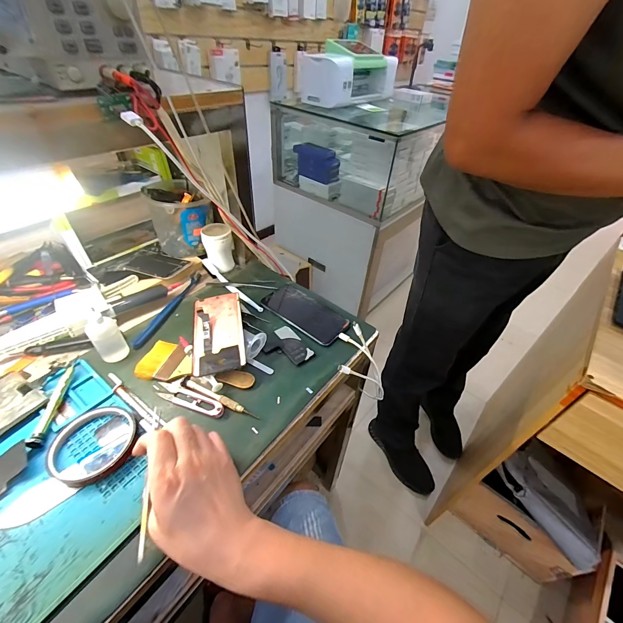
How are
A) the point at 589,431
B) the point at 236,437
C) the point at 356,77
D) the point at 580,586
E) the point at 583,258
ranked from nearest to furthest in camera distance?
the point at 236,437, the point at 589,431, the point at 580,586, the point at 356,77, the point at 583,258

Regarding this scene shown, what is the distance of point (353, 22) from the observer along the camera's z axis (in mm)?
1659

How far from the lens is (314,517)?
21.73 inches

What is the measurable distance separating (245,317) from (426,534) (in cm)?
89.4

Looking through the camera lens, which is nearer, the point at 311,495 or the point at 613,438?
the point at 613,438

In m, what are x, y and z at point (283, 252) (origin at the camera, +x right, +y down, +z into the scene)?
(-0.135, -0.290, 1.510)

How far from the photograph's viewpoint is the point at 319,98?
1.073 metres

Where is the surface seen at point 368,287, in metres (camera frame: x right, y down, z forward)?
(0.236, -0.101, 1.265)

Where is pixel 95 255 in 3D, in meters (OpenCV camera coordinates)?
(-0.441, -0.116, 0.645)

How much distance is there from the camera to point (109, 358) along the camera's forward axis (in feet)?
1.463

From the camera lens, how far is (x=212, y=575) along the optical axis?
25.2 cm

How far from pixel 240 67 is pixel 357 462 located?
169.8cm

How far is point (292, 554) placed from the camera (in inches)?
10.74

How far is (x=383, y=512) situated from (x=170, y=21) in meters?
1.927

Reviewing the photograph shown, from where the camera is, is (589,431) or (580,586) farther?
(580,586)

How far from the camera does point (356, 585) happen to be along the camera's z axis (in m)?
0.264

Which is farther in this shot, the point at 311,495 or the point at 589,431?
the point at 311,495

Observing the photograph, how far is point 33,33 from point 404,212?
3.518 ft

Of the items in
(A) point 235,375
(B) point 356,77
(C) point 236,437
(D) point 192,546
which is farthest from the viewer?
(B) point 356,77

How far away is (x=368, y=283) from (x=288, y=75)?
1195mm

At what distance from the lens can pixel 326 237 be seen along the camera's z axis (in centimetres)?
129.8

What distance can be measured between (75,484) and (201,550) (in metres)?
0.170

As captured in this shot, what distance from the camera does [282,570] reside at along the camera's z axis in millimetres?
264
